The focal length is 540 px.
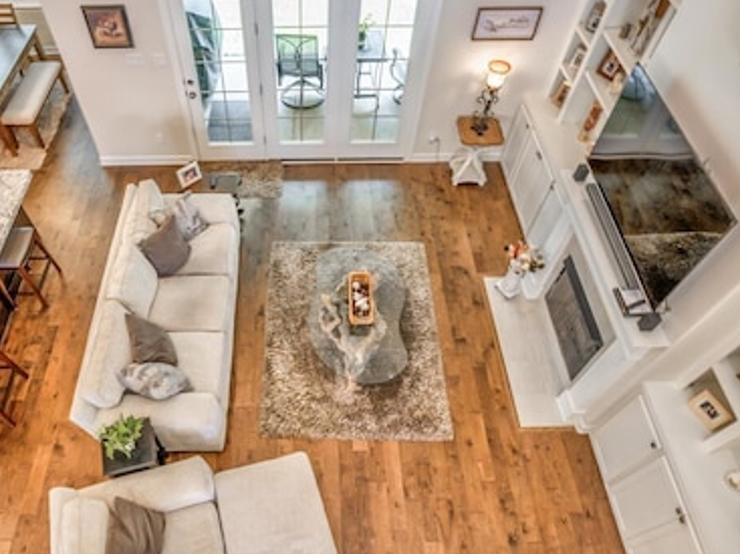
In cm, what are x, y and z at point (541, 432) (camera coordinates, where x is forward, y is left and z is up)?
(400, -120, -113)

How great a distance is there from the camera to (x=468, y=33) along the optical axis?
16.1ft

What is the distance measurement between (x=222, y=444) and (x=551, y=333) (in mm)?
2679

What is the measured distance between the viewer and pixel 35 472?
3382 mm

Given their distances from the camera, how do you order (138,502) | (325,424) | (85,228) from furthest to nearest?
(85,228), (325,424), (138,502)

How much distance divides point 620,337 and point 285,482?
7.00ft

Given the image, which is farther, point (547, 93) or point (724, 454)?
point (547, 93)

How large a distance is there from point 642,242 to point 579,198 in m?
0.78

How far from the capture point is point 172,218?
401 centimetres

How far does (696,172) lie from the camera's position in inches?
116

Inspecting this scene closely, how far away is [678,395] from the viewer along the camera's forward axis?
10.8 feet

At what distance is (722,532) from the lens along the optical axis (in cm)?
282

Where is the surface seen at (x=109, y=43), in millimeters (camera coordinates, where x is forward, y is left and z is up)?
(4562, 2294, 2038)

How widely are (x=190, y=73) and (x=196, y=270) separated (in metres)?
2.00

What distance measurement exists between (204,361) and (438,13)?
341 centimetres

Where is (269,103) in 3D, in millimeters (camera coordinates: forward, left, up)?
(5259, 1018, 1677)

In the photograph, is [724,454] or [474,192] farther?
[474,192]

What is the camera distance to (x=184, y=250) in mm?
4051

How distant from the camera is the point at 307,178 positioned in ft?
18.6

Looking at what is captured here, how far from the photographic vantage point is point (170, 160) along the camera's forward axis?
220 inches

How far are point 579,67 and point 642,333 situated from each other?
2.52 m

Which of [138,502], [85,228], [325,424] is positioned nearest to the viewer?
[138,502]
